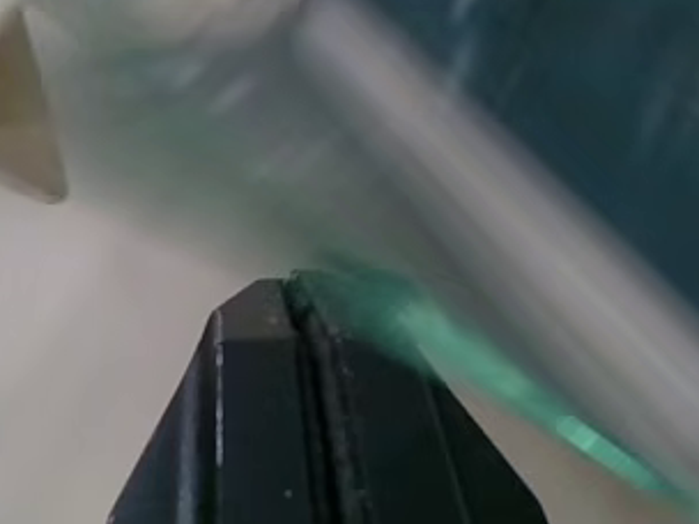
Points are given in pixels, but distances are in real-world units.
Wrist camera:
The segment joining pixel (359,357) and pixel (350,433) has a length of 0.009 m.
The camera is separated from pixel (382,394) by 0.072 m.
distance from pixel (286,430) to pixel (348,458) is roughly 0.005 m
